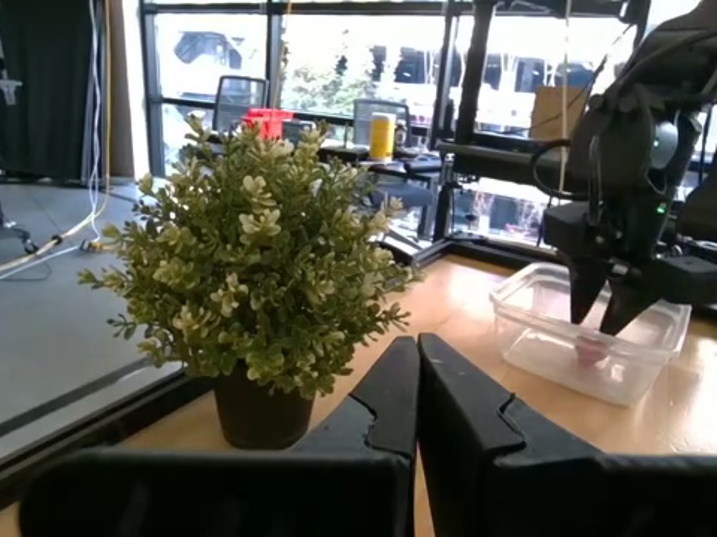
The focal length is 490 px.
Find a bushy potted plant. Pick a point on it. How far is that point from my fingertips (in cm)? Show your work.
Where the fingertips would meet: at (416, 358), depth ≈ 11.0 cm
Bushy potted plant: at (256, 269), depth ≈ 25.1 cm
Ahead = object depth − fingertip depth = 25.1 − 11.0 = 14.1 cm
Right of the fingertips ≈ -7.0 cm
Down from the fingertips ≈ -2.1 cm
Straight-line distance = √(ahead² + right² + down²) = √(14.1² + (-7.0)² + (-2.1)²) = 15.9 cm
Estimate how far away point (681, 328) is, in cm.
44.1
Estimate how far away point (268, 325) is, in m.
0.252
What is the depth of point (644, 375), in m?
0.407
